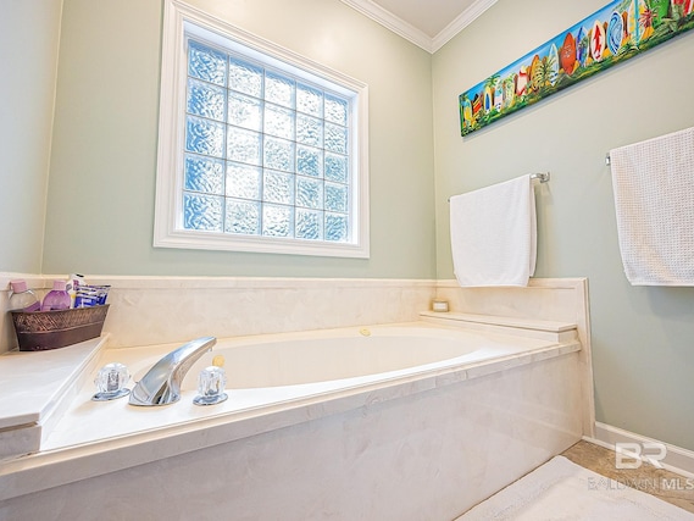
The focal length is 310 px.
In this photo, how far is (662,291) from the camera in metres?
1.34

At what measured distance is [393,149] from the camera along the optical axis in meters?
2.27

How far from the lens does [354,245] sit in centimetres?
202

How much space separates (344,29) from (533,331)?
2190 millimetres

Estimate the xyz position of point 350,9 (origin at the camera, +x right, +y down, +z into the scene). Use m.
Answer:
(0.02, -1.72, 2.14)

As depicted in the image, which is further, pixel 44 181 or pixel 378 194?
pixel 378 194

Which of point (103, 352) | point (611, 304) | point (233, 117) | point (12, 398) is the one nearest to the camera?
point (12, 398)

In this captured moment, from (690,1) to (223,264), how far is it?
2313mm

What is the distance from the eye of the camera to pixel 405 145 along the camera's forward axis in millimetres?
2331

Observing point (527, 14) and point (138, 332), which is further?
point (527, 14)

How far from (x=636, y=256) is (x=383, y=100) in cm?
175

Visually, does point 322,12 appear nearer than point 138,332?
No

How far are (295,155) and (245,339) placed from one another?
1146mm

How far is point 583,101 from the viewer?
1623 millimetres

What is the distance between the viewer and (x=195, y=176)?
1641 millimetres

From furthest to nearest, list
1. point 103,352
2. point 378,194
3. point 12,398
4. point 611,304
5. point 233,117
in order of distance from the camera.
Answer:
point 378,194 > point 233,117 > point 611,304 > point 103,352 > point 12,398

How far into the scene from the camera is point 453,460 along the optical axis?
101cm

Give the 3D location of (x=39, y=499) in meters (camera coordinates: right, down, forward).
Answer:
(-0.50, 0.39, 0.50)

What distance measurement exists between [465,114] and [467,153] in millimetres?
275

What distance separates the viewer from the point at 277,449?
716mm

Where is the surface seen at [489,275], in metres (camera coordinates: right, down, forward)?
(0.88, 0.09, 1.94)

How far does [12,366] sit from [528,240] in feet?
7.00

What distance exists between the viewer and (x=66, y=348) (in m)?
1.04
